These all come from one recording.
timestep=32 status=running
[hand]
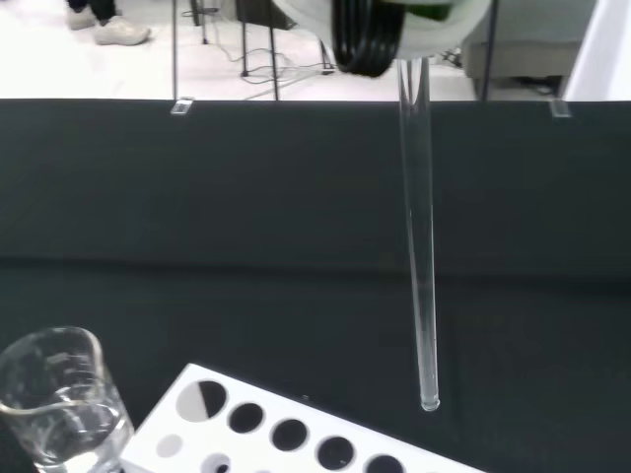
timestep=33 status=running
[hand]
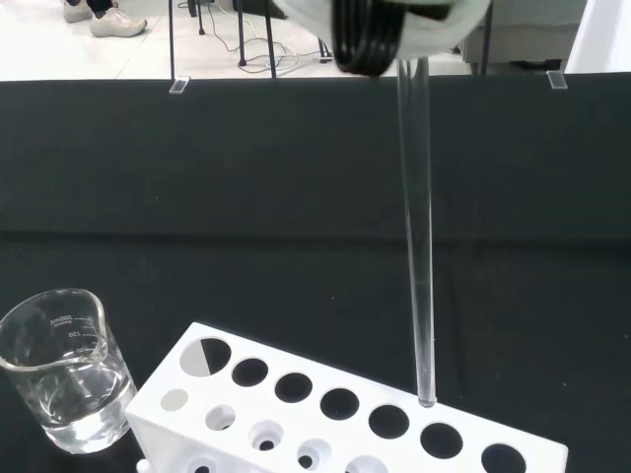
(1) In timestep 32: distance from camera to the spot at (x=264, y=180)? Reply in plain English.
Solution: Its depth is about 0.686 m.
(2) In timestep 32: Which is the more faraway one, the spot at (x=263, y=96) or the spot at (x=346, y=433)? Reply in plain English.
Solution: The farther one is the spot at (x=263, y=96).
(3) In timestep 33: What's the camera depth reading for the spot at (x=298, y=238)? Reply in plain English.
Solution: About 0.576 m.
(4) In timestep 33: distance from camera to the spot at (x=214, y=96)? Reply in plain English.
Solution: About 0.797 m.
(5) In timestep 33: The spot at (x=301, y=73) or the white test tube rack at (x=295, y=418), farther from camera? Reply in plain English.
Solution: I think the spot at (x=301, y=73).
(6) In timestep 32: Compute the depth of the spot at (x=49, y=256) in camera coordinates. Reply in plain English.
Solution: Somewhere near 0.600 m.
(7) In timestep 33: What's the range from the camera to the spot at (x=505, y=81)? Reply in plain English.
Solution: Depth: 0.790 m.
